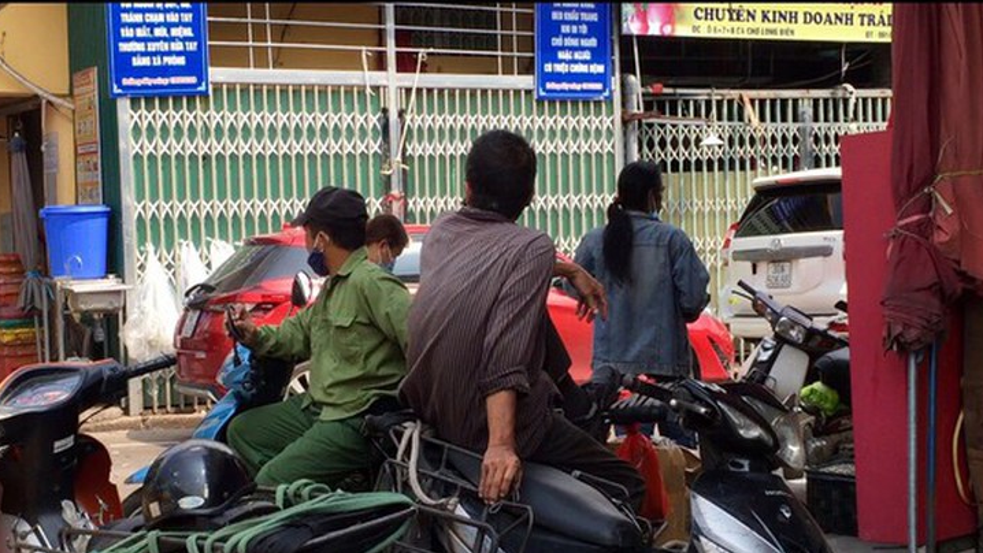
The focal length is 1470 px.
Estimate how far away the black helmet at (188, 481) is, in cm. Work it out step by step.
Edges: (138, 489), (253, 489)
Actual size ≈ 30.1 cm
Size in pixels = 253 - 138 = 115 px
Distance from the camera = focal length · actual size / size in pixels = 1470 · 30.1 / 115 = 384.8 cm
